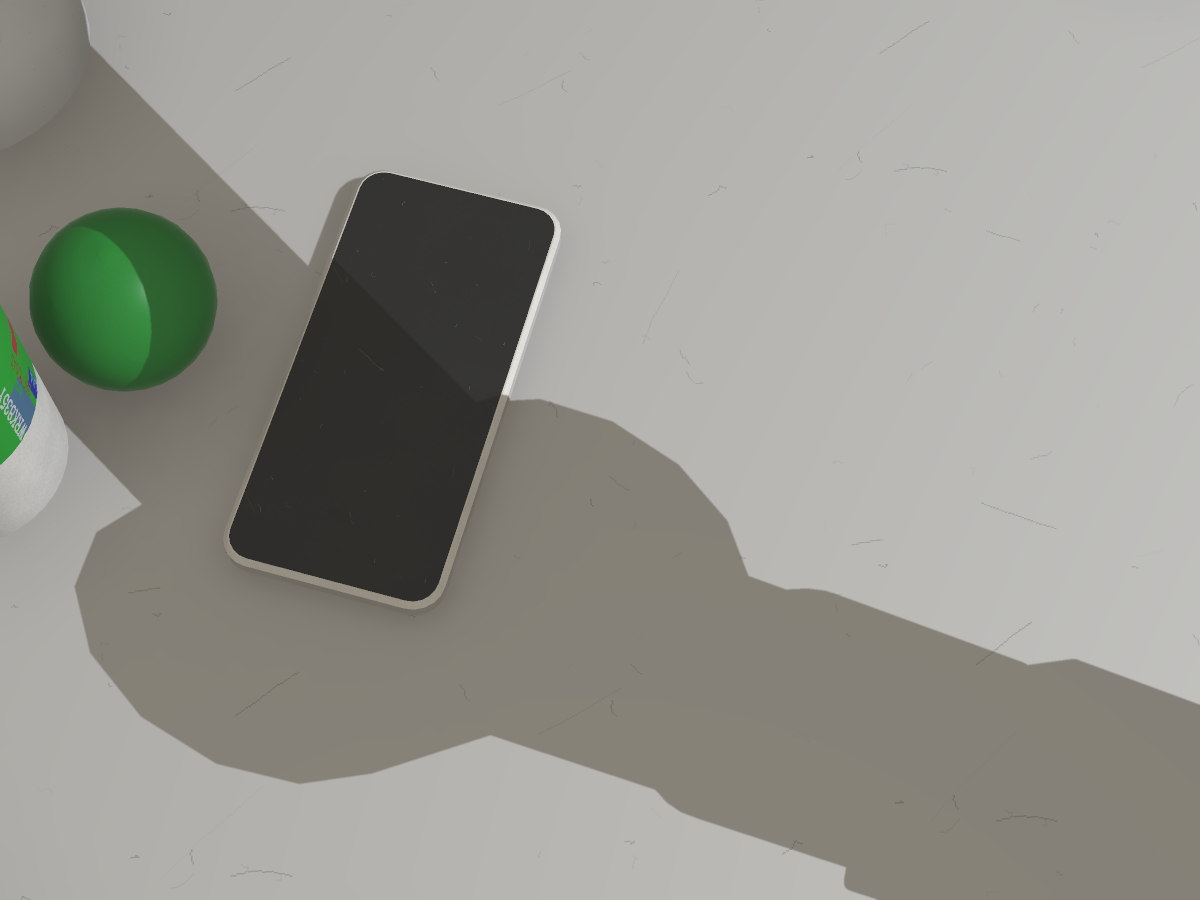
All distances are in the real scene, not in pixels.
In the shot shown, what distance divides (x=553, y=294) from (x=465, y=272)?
30 mm

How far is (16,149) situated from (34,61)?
0.116ft

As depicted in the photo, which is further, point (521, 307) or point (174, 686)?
point (521, 307)

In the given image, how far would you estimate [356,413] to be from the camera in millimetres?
632

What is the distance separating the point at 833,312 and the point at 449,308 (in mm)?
124

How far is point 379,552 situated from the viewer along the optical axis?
61.2cm

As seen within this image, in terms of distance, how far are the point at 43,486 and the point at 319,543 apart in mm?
87

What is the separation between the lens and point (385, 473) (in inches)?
24.54

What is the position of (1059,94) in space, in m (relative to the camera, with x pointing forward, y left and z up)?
(0.692, -0.157, 0.122)

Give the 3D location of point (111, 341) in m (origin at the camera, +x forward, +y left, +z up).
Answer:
(0.600, 0.145, 0.032)

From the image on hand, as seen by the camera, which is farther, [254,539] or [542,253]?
[542,253]

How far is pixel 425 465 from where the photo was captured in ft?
2.049

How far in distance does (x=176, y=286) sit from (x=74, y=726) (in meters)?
0.134

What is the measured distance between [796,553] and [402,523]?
4.77 inches

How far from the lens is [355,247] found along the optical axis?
0.656 meters

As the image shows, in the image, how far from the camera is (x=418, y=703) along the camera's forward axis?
0.601 metres

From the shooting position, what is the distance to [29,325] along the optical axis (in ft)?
2.142

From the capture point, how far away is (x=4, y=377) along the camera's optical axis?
56.7 centimetres

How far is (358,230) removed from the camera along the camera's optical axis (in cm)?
65.9

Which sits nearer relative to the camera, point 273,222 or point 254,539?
point 254,539

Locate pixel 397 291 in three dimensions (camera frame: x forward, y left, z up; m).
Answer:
(0.650, 0.065, 0.051)
